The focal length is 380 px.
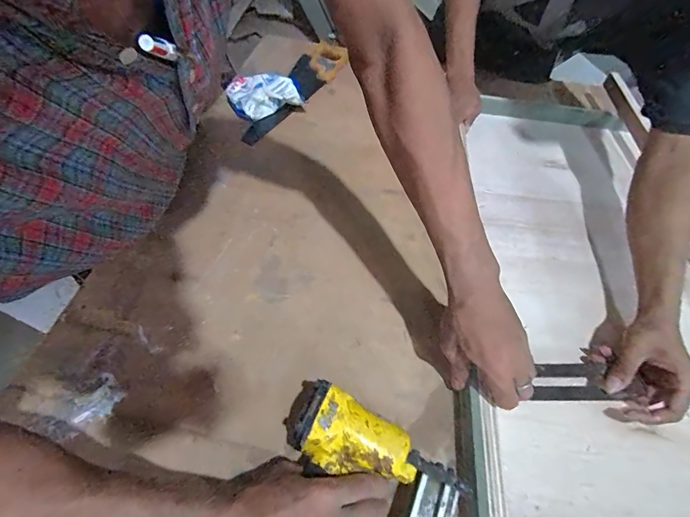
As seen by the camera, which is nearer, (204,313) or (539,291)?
(204,313)

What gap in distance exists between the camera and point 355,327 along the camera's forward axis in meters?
0.49

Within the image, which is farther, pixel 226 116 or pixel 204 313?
pixel 226 116

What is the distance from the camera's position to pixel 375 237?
58.1 cm

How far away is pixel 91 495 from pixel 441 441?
364 millimetres

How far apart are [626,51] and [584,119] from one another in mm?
220

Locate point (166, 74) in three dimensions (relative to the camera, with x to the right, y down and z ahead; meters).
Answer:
(-0.127, -0.130, 0.267)

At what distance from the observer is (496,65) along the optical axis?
34.54 inches

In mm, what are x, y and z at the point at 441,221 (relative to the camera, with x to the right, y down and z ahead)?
(92, -36, 360)

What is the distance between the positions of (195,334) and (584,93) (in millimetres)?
1023

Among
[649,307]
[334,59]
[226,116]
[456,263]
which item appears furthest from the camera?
[334,59]

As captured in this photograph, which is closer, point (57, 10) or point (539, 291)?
point (57, 10)

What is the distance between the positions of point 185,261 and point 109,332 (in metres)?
0.13

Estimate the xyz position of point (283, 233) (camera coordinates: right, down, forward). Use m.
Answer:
(-0.093, -0.038, 0.571)

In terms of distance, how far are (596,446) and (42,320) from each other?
54.70 inches

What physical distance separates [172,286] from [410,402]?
1.105 ft

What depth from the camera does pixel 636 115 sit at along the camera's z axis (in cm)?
76.6

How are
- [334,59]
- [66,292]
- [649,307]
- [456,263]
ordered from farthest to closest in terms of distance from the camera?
1. [66,292]
2. [334,59]
3. [649,307]
4. [456,263]

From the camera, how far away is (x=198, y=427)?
1.310 ft

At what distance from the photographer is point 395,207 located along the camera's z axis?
0.62 m

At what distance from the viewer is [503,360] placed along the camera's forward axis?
14.51 inches

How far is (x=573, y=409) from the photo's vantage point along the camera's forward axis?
17.12 inches

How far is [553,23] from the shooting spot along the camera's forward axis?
0.68 meters
